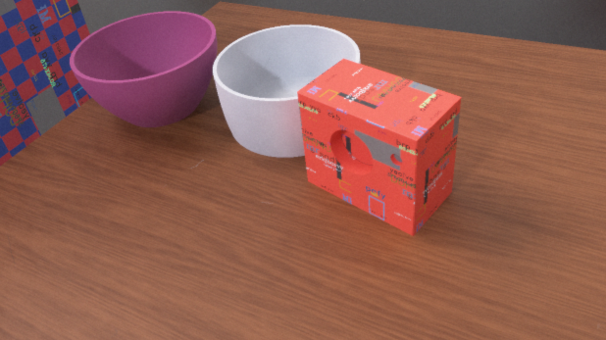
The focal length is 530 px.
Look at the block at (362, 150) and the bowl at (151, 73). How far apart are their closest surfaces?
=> About 10.1 centimetres.
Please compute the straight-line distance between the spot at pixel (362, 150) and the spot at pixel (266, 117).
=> About 7.0 centimetres.
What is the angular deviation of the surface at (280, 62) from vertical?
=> About 5 deg.
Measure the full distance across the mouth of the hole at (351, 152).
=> About 2.9 centimetres.
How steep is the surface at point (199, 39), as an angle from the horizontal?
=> About 73 deg.
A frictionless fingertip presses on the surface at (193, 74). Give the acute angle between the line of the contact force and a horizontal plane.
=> About 11 deg.
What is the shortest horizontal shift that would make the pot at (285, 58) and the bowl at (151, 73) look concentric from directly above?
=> About 11.1 centimetres.
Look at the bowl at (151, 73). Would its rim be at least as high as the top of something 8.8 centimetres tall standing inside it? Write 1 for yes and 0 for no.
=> 0
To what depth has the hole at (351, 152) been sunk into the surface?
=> About 1.0 centimetres.
